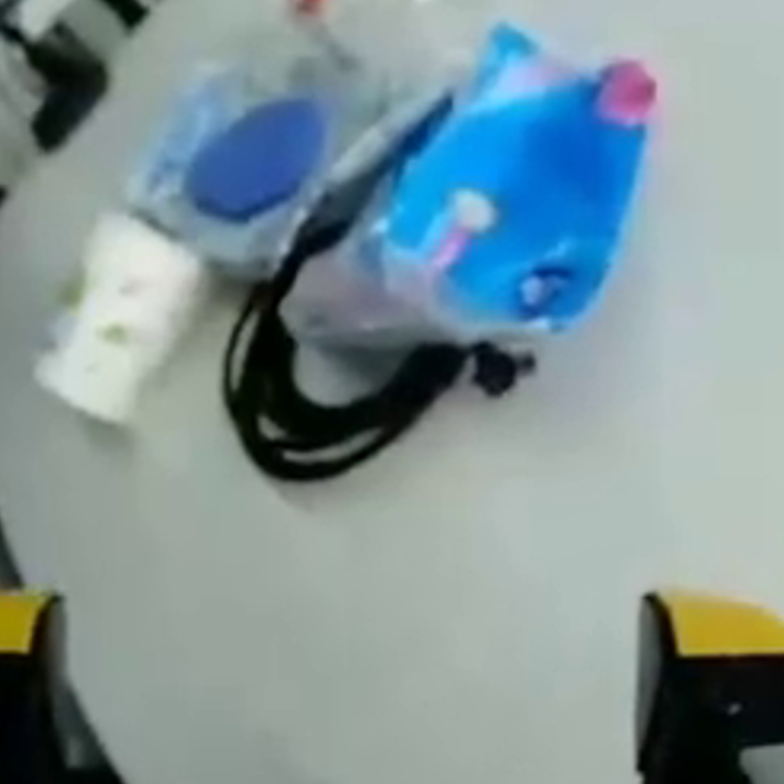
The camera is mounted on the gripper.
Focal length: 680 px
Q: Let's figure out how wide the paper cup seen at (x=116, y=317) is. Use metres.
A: Approx. 0.048 metres.
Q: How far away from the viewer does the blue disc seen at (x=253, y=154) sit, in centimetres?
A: Approx. 33.1 centimetres.
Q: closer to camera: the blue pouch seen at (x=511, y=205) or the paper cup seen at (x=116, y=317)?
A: The blue pouch.
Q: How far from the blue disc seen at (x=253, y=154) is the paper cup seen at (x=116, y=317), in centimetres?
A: Approx. 10.9 centimetres.
